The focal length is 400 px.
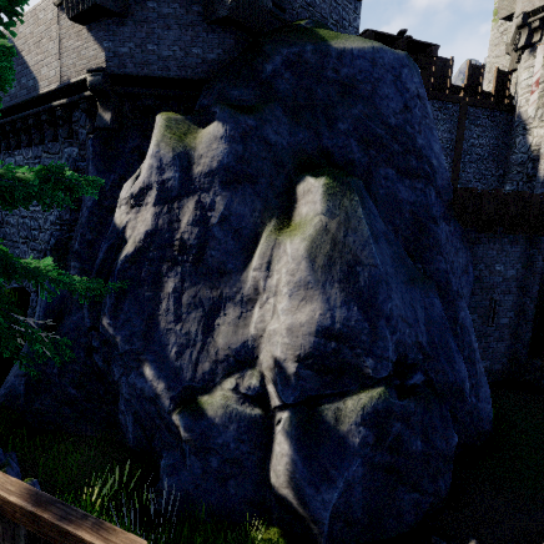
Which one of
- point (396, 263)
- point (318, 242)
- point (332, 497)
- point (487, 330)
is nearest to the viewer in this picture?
point (332, 497)

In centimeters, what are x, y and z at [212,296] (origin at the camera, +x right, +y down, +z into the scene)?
(-117, 48, 769)

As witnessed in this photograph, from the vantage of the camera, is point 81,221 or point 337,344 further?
point 81,221

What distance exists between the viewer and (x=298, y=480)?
6.36 m

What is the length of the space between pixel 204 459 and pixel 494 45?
2916 centimetres

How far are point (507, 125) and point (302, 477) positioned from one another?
69.8 ft

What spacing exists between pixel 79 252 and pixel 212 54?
19.7ft

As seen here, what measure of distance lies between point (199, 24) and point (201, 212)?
5343mm

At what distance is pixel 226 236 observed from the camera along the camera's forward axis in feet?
26.3

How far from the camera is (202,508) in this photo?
20.2 ft

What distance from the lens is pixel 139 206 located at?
8372 mm

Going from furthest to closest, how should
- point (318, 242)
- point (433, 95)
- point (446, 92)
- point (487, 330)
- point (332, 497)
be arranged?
point (446, 92) → point (433, 95) → point (487, 330) → point (318, 242) → point (332, 497)

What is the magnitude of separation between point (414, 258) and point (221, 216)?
458cm

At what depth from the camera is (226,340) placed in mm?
7379

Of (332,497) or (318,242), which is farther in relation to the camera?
(318,242)

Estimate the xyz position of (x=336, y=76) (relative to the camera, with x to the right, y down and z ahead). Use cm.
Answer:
(160, -498, 1052)

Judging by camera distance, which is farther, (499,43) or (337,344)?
(499,43)

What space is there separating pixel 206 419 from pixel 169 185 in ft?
15.6

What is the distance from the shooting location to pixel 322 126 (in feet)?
31.6

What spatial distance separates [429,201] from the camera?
1034cm

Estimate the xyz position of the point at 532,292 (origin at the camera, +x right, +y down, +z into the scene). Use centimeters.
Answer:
(796, 66, 1280)

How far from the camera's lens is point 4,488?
2.59 meters

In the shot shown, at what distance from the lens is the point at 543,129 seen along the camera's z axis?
736 inches
